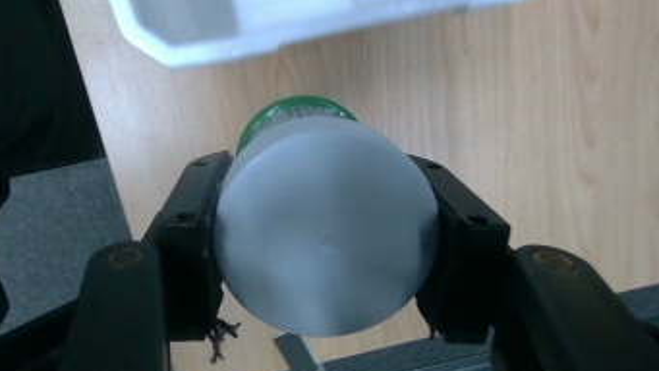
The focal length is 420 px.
**How about the small white bottle at (325, 227), does it exceed 6 cm across?**
no

**Which is further into the scene, the small white bottle at (325, 227) or the open white box at (267, 43)?**
the open white box

